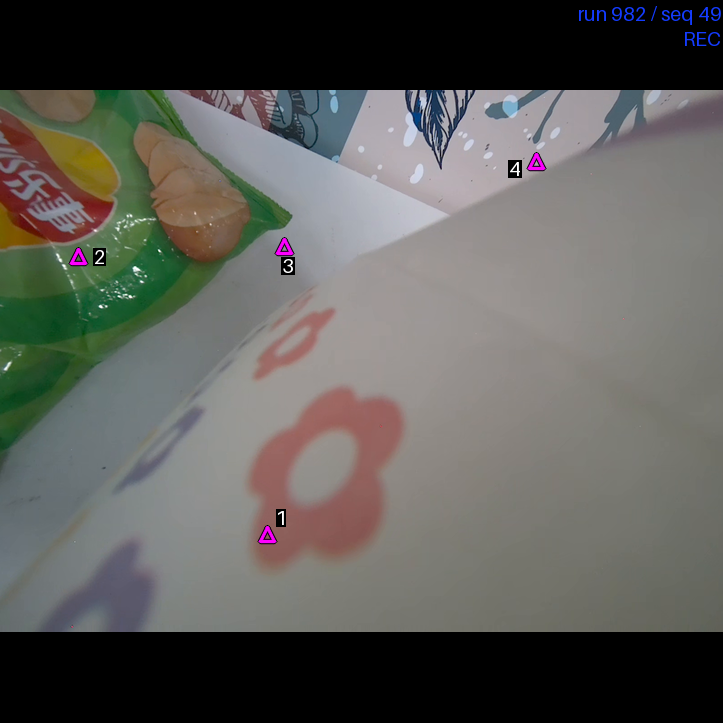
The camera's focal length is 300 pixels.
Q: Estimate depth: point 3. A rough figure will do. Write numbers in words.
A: thirty-one centimetres
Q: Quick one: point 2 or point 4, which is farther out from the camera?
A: point 4
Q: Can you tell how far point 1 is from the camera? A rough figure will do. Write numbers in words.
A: six centimetres
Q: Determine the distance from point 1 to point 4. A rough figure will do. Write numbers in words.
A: fifty-six centimetres
